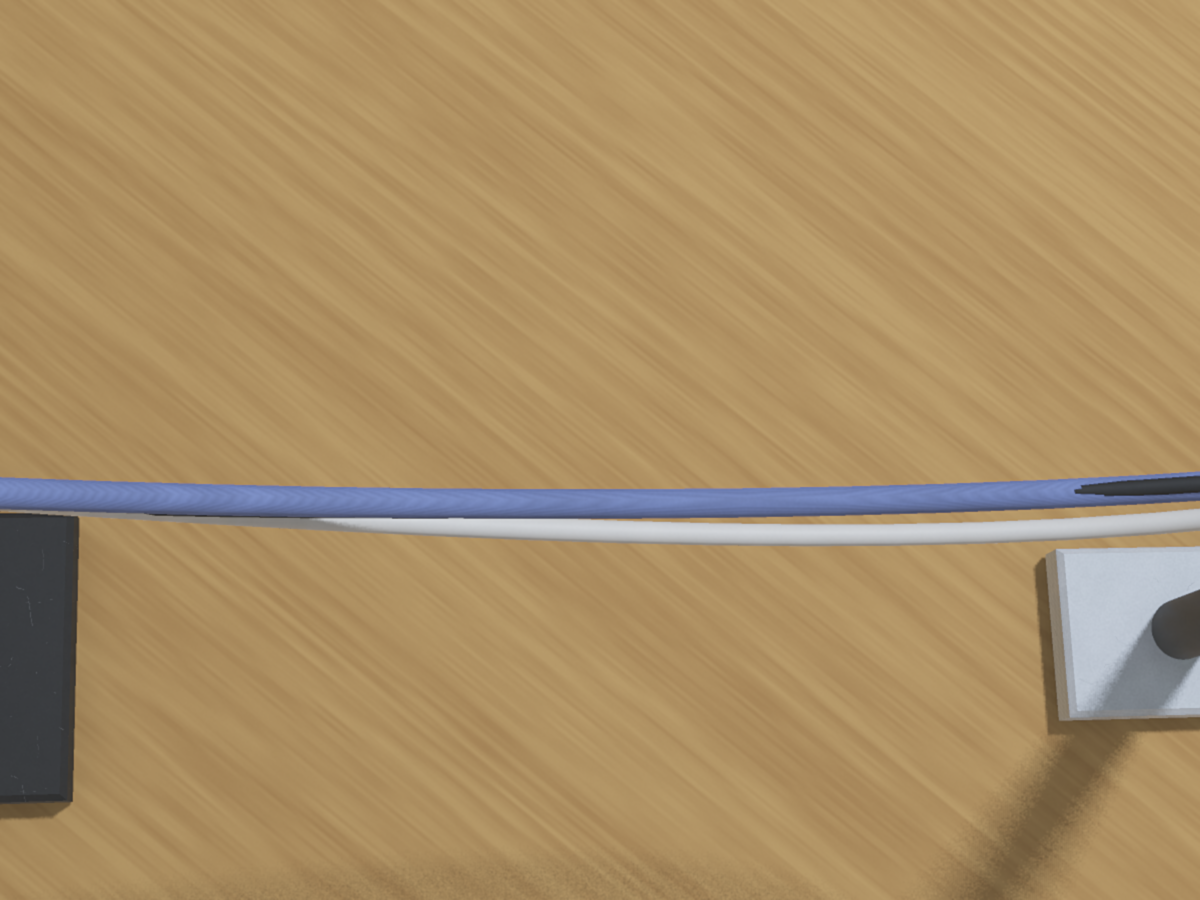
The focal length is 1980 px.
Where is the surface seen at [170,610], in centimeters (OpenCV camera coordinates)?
(-13.8, 5.2, 63.6)

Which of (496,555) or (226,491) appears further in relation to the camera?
(496,555)

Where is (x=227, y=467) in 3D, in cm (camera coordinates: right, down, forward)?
(-12.2, 0.6, 64.8)

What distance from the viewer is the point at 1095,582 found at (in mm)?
652

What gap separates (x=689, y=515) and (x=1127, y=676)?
0.960 feet

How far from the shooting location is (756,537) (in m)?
0.443

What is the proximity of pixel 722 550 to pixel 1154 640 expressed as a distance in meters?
0.144

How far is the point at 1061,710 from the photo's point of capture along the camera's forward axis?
0.651 metres

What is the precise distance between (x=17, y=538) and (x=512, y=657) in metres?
0.161

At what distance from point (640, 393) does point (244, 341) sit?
13.3 cm

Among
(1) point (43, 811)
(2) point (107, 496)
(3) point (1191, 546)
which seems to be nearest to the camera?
(2) point (107, 496)

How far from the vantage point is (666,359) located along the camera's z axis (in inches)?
26.38

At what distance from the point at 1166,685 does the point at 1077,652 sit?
31 millimetres

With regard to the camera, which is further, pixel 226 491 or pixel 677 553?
pixel 677 553

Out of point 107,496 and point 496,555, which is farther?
point 496,555

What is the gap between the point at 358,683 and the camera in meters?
0.637

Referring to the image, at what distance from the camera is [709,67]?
695 millimetres

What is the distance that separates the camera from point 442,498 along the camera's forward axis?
0.395 metres

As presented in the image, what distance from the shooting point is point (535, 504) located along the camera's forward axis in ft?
1.307

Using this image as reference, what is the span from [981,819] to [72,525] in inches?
12.10

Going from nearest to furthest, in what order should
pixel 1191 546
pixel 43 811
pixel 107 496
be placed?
pixel 107 496
pixel 43 811
pixel 1191 546

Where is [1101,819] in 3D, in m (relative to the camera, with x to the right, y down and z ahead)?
(0.165, 0.121, 0.650)

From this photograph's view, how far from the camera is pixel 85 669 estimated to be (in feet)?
2.065
